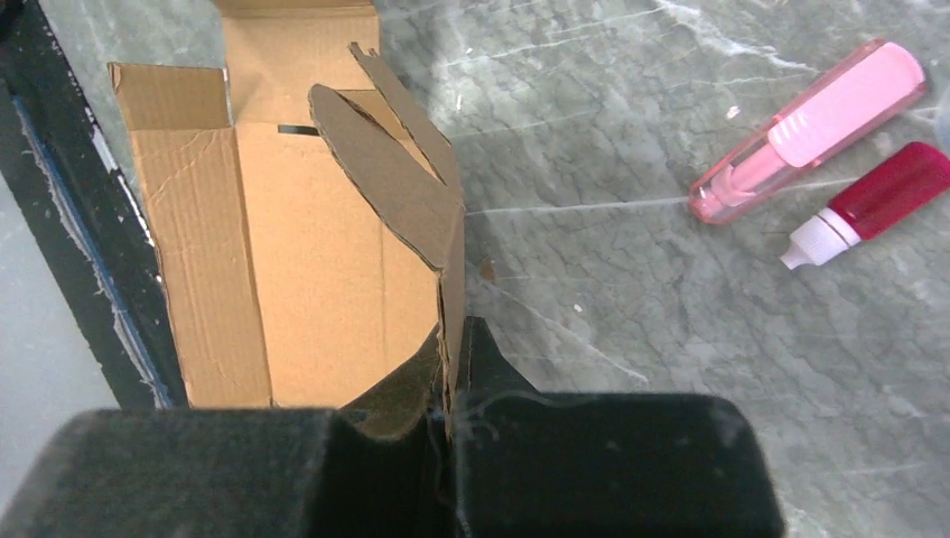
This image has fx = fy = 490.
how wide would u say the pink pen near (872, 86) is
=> Just about 0.024 m.
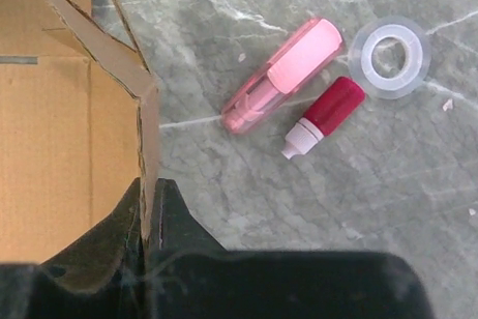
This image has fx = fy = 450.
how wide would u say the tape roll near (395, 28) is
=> Just about 0.051 m.
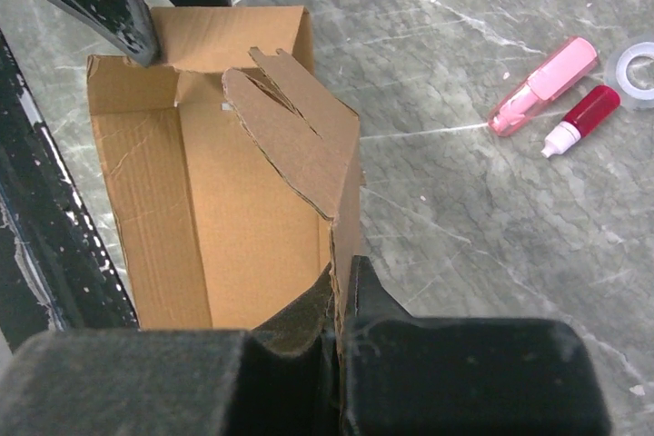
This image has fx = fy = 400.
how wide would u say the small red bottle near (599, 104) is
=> Just about 0.020 m.
